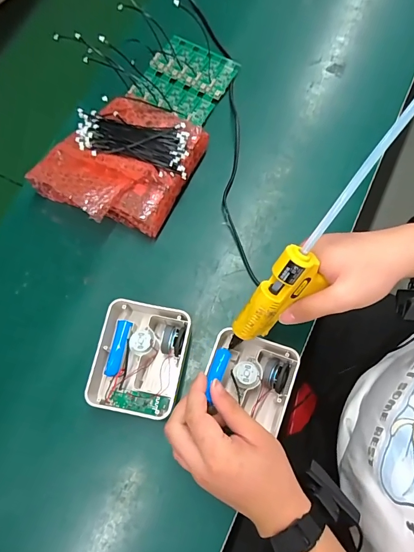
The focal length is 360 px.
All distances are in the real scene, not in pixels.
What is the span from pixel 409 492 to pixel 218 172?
17.71 inches

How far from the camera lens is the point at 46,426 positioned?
418mm

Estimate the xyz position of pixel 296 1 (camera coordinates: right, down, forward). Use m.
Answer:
(0.145, -0.429, 0.654)

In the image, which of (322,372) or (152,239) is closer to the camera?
(152,239)

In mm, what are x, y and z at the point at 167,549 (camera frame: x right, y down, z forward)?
(-44, 309, 368)

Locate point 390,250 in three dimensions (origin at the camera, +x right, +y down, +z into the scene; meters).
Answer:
(0.173, -0.021, 0.347)

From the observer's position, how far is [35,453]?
0.400m

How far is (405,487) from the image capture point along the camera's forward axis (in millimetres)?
306

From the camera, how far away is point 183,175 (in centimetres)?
50.3

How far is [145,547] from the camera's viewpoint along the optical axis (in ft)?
1.215

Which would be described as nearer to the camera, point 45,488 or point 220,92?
point 45,488

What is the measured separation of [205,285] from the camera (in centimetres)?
48.5

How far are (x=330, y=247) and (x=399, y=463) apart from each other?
0.222 m

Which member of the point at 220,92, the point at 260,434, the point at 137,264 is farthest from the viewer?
the point at 220,92

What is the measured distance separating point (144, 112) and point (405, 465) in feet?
1.736

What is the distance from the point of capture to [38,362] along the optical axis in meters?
0.450

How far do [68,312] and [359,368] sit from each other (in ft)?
1.400

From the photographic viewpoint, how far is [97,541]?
37.3cm

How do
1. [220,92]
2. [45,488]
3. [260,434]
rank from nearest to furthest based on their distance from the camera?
[260,434] < [45,488] < [220,92]

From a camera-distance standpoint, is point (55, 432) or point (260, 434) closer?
point (260, 434)

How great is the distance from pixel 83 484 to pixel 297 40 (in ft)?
2.347

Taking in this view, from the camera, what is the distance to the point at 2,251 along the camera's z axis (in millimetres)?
501

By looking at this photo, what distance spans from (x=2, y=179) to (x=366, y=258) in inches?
20.07
